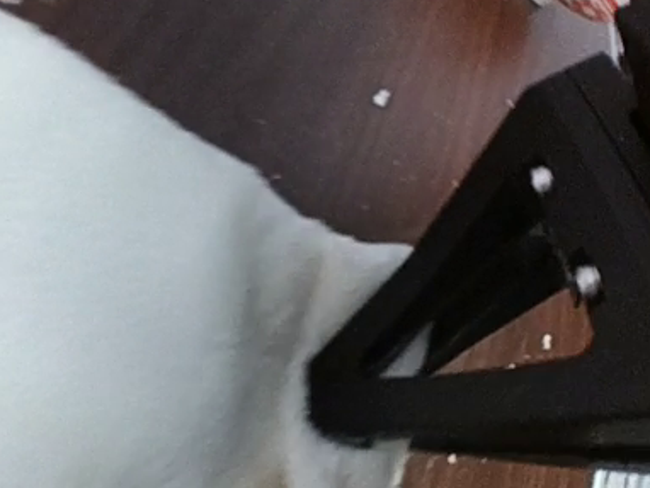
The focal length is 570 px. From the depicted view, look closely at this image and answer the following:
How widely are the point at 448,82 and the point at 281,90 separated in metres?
0.09

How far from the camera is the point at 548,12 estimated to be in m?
0.33

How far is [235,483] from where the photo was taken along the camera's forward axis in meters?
0.11

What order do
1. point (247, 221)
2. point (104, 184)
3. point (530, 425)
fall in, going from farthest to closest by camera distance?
point (247, 221) > point (104, 184) > point (530, 425)

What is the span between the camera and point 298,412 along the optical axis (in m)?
0.13

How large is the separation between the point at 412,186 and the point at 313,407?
0.286ft

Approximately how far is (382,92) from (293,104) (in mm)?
41

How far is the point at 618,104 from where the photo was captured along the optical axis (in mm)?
84

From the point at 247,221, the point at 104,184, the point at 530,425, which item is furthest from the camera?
the point at 247,221

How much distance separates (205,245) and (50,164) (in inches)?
1.48

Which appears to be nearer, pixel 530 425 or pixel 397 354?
pixel 530 425

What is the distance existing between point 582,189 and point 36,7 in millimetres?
114

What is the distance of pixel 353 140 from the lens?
0.545 feet

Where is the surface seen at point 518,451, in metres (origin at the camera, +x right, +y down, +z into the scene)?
(0.033, 0.034, 0.088)

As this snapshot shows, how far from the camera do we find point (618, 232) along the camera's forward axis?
2.92 inches

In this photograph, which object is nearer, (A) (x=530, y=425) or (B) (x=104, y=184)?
(A) (x=530, y=425)

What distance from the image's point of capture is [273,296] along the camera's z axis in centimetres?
13.3

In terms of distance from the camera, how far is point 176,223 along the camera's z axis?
0.12 metres

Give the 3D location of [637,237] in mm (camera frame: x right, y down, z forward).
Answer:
(43, -2, 72)

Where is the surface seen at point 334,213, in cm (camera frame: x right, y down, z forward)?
(0.2, -0.8, 15.3)

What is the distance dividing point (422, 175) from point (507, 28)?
14.0 cm

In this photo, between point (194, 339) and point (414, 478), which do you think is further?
point (414, 478)

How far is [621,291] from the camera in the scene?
0.234 ft
